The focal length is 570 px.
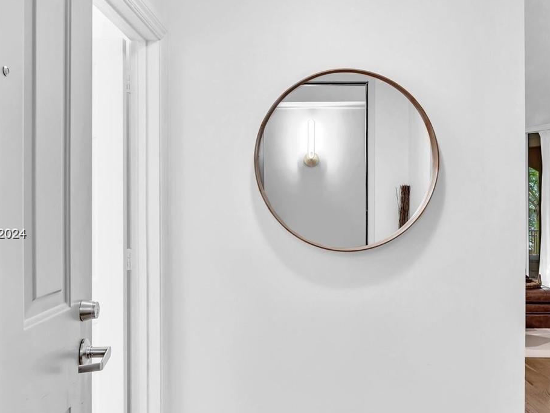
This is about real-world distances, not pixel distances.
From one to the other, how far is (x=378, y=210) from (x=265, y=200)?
47 centimetres

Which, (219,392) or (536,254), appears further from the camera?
(536,254)

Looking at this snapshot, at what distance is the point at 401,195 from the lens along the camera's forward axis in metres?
2.36

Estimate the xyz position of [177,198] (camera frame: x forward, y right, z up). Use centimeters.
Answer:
(243, -40, 3)

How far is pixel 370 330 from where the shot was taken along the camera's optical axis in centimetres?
235

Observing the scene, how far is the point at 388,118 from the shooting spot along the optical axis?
2.38 metres

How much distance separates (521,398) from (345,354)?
0.76 m

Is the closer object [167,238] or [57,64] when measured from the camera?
[57,64]

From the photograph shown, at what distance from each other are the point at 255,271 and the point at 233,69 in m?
0.84

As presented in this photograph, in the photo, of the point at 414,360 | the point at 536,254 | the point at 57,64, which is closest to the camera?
the point at 57,64

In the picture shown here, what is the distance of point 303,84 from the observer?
2.39 meters

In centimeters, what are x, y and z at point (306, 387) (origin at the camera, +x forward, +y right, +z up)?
(237, 13, -77)

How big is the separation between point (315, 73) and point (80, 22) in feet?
4.47

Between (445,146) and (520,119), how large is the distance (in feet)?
1.06

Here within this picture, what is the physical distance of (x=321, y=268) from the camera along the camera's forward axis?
2386 millimetres

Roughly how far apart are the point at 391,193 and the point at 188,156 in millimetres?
862

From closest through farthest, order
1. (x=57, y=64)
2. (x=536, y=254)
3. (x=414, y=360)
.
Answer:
1. (x=57, y=64)
2. (x=414, y=360)
3. (x=536, y=254)

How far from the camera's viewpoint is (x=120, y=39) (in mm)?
2324

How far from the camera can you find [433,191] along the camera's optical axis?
232 cm

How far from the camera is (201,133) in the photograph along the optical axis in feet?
7.97

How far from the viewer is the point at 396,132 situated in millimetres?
2378

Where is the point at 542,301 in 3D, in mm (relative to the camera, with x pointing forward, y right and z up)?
(5883, 2870, -1017)

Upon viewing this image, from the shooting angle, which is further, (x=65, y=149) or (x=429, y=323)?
(x=429, y=323)
